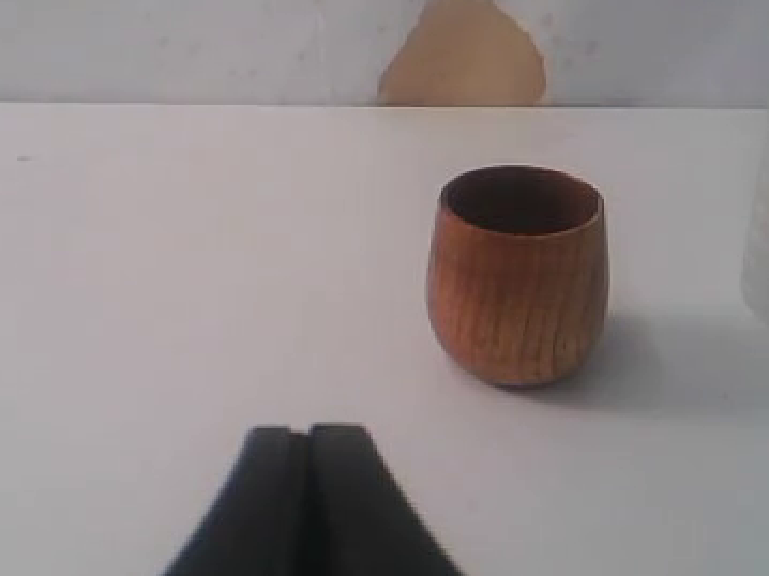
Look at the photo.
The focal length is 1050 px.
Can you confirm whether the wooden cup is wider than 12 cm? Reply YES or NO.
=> NO
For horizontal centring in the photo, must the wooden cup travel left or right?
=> left
